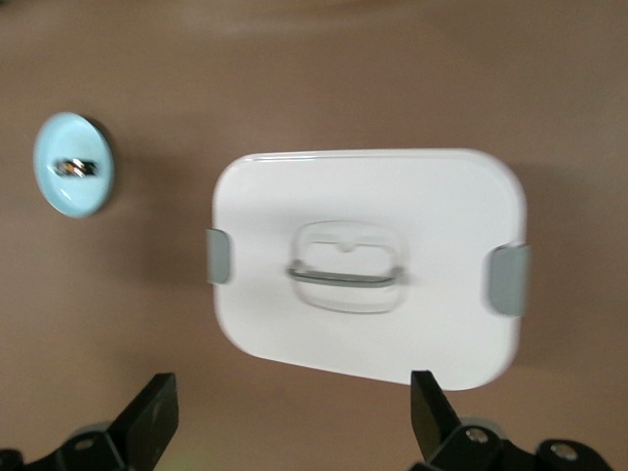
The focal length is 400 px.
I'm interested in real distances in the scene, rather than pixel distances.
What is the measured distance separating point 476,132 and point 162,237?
1.733 feet

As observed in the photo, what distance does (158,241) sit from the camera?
70.2cm

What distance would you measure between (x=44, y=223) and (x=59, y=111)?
0.737 ft

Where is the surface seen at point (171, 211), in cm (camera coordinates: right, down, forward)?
(-24.3, -4.0, 68.3)

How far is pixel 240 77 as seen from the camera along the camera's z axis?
60.6 cm

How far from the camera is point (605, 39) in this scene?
437mm

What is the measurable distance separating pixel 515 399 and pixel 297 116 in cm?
49.2

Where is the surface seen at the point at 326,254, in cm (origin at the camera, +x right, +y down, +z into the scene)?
(1.4, 2.1, 42.5)

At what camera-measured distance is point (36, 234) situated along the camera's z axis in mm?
815

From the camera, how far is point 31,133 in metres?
0.788

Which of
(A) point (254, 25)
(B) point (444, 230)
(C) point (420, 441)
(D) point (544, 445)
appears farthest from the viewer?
(A) point (254, 25)

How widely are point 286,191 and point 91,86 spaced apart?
51.7 centimetres

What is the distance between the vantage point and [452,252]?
1.238ft

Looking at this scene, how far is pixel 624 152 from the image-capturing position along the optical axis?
17.44 inches

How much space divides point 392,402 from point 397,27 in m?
0.524

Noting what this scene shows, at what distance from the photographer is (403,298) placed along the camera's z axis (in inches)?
15.75

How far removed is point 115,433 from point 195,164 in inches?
22.98

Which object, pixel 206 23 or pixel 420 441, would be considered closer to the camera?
pixel 420 441

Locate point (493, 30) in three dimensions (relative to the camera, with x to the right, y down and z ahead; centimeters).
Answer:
(21.8, -25.0, 47.6)

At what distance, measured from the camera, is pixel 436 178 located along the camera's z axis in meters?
0.375

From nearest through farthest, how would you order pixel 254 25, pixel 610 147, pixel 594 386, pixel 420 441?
pixel 420 441 < pixel 610 147 < pixel 594 386 < pixel 254 25

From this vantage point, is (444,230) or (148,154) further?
(148,154)

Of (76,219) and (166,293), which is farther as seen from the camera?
(76,219)
